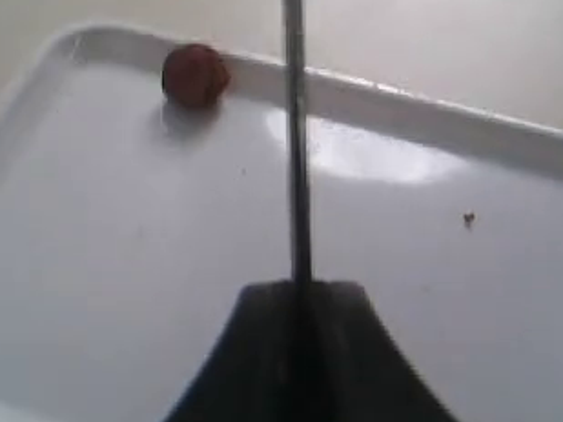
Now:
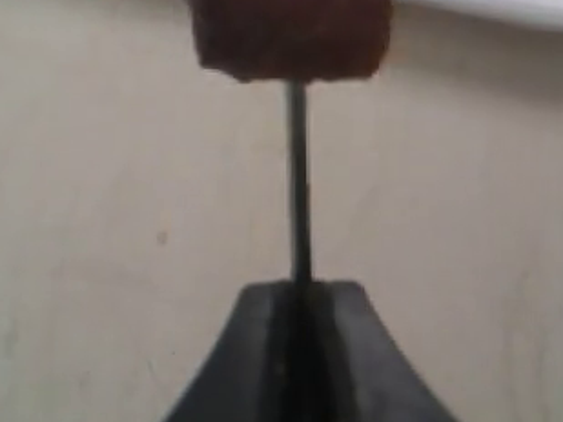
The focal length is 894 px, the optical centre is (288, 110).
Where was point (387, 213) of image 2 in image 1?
out of view
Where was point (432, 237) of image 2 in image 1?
out of view
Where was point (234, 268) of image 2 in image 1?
out of view
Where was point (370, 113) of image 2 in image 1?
out of view
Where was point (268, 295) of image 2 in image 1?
on the gripper
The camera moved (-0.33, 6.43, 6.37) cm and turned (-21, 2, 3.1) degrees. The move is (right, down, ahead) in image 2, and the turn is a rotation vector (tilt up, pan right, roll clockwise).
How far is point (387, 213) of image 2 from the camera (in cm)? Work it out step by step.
Match in image 1: out of view, so can't triangulate
Estimated depth: about 20.6 cm
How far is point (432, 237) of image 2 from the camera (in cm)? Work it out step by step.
Match in image 1: out of view, so can't triangulate
Estimated depth: about 20.4 cm
